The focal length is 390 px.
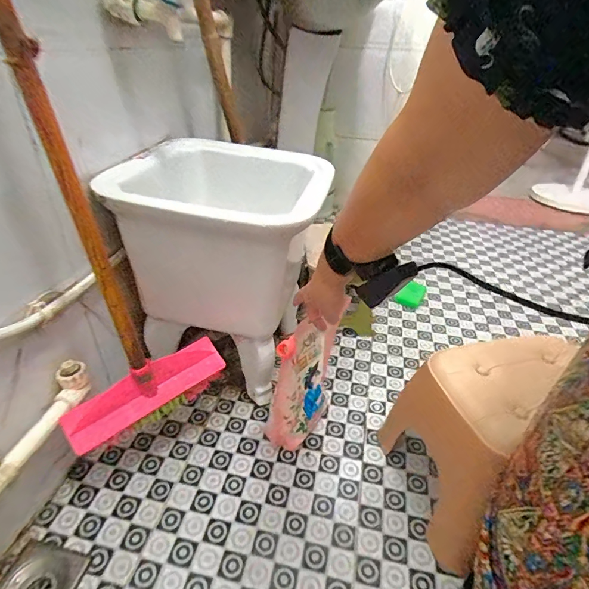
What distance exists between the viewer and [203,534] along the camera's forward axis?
58.2 cm

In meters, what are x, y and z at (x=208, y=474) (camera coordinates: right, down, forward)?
(-0.146, 0.307, 0.662)

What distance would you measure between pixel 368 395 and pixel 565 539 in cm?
49.1

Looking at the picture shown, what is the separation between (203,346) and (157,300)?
0.129m

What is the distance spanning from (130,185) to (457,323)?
33.45 inches

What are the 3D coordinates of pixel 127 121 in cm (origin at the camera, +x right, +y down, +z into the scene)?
(-35.5, -36.9, 82.7)

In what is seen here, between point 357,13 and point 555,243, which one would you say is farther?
point 357,13

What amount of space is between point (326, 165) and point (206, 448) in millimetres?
569

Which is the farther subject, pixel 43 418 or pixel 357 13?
pixel 357 13

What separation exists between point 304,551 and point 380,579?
0.365ft

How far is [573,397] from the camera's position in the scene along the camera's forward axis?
1.052 feet

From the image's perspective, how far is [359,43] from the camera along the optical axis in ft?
4.306

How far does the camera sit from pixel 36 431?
20.85 inches

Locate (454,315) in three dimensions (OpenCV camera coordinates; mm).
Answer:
(435, 58, 1057)

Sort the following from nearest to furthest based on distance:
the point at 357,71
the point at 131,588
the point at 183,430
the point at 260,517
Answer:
the point at 131,588
the point at 260,517
the point at 183,430
the point at 357,71

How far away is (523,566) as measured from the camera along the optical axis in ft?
1.209

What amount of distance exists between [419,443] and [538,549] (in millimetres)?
372

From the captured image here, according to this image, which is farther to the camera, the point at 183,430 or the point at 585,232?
the point at 183,430

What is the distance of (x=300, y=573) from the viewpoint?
0.543m

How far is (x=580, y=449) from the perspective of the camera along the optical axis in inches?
11.88

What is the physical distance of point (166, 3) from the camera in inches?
20.96

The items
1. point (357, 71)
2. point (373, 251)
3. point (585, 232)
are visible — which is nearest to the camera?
point (373, 251)

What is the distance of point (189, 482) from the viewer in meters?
0.651
